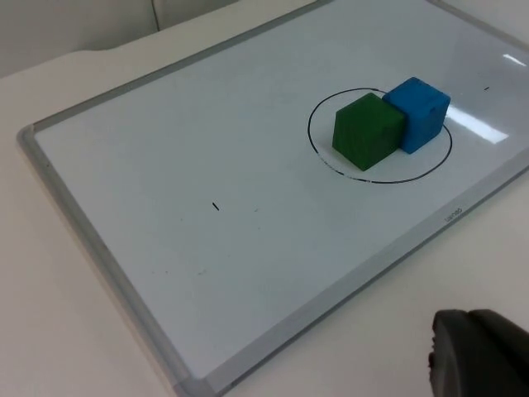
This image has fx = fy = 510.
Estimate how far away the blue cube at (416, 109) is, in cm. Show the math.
Actual size ≈ 6.7 cm
Endpoints: (400, 84), (434, 136)
Apparent size = √((434 - 400)² + (136 - 84)²) = 62 px
Depth = focal length · actual size / apparent size = 510 · 6.7 / 62 = 55.1 cm
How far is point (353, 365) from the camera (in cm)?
39.5
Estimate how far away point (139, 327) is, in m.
0.420
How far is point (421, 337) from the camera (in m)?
0.409
